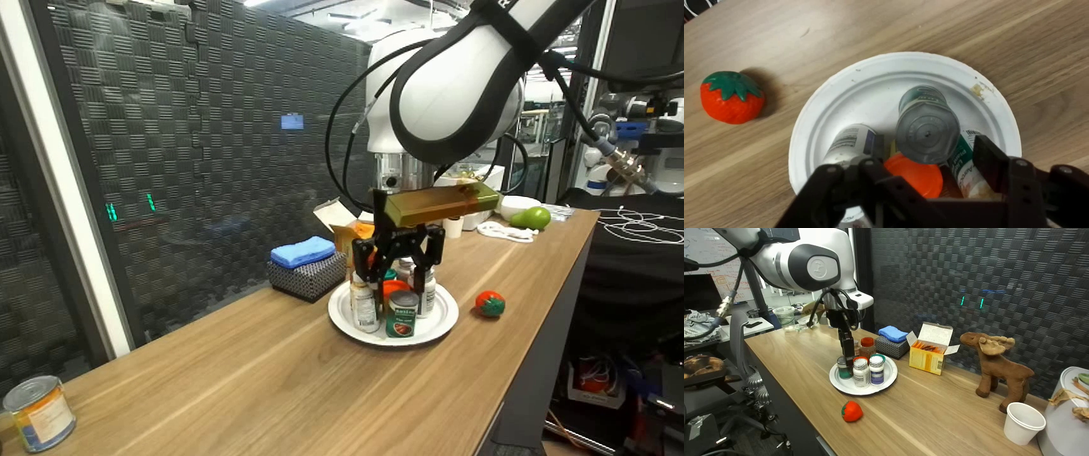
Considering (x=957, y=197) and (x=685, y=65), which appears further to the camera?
(x=685, y=65)

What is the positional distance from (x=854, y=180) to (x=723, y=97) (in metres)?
0.14

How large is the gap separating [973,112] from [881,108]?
3.39 inches

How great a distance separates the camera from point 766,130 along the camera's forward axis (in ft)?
0.76

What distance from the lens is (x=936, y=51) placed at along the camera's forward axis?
0.20 meters

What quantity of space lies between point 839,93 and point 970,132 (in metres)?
0.12

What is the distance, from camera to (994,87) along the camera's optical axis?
19.7cm

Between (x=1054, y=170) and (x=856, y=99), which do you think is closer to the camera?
(x=1054, y=170)

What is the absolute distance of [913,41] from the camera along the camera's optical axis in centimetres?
20.3

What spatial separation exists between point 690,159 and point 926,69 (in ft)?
0.84

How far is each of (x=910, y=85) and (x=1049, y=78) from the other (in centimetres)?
12.6

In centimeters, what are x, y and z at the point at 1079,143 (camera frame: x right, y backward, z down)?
(19.1, -23.1, 2.8)

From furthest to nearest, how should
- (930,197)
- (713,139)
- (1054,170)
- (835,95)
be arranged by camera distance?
(713,139)
(835,95)
(930,197)
(1054,170)

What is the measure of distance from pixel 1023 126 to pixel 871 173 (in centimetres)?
18.1

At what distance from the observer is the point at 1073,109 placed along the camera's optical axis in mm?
220

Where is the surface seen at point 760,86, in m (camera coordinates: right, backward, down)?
(-0.119, -0.217, -0.027)

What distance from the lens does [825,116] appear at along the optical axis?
8.34 inches

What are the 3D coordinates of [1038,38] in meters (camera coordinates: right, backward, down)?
(0.130, -0.201, -0.067)

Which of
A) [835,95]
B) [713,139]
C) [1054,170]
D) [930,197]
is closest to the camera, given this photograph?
[1054,170]

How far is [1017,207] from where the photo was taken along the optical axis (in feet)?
0.27

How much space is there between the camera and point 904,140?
155mm

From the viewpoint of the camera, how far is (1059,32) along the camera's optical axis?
19.9 cm

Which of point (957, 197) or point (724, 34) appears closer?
point (957, 197)
